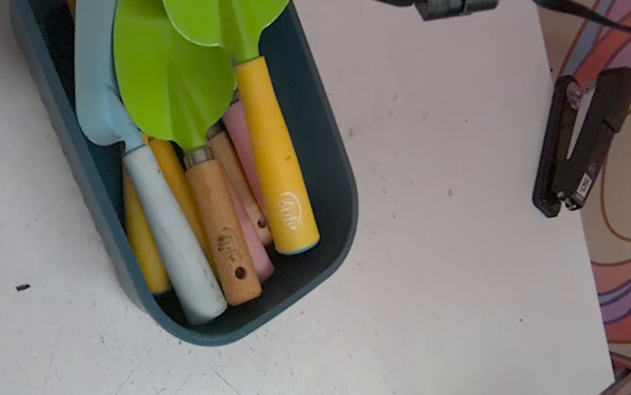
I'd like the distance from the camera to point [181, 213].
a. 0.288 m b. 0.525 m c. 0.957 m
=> a
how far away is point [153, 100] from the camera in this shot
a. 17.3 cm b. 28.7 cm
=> b
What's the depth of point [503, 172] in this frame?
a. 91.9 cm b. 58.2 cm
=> b
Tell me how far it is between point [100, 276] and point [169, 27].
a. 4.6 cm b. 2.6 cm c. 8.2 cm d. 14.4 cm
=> d
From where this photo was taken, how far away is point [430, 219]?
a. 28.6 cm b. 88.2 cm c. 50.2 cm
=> c
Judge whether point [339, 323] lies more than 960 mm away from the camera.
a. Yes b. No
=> b
